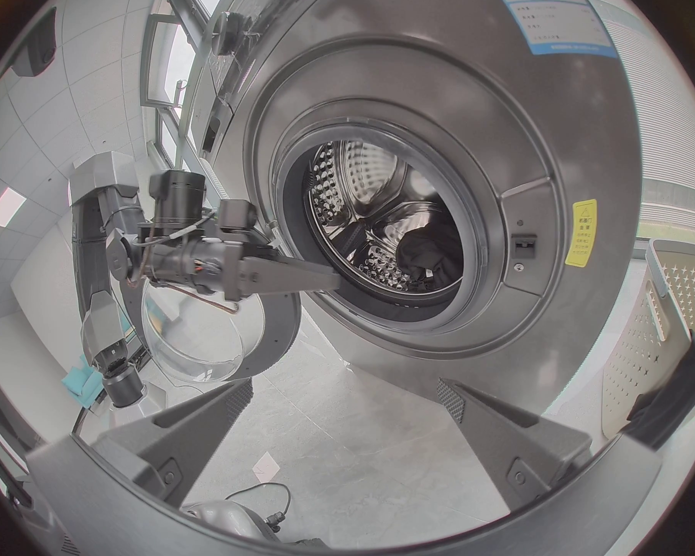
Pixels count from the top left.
[request] What is the distance between the camera and the point at x=506, y=164 in cm? Number only.
[reply] 11
[request] what is distance of the point at x=276, y=158 to the camera
In cm, please. Number only.
[reply] 24
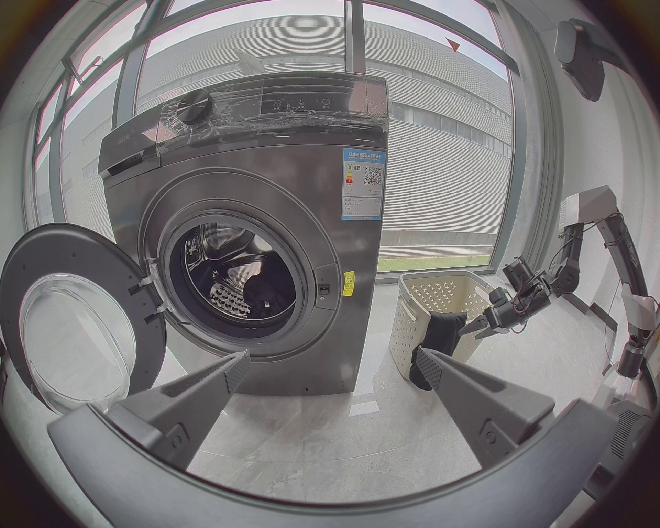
[request] What is the distance between the camera and the point at x=471, y=210 in cm? Number only.
[reply] 113
[request] what is distance of the point at x=326, y=136 to the camera
In cm, please. Number only.
[reply] 22
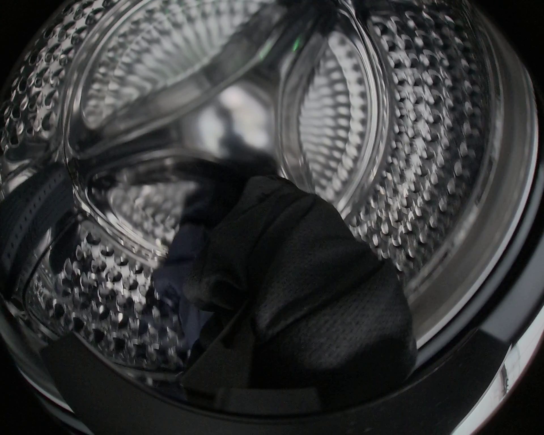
[request] What is the distance between the camera and the point at x=146, y=174 in cm? Number only.
[reply] 14
[request] what is distance of the point at x=214, y=129 to the camera
In cm, please. Number only.
[reply] 13
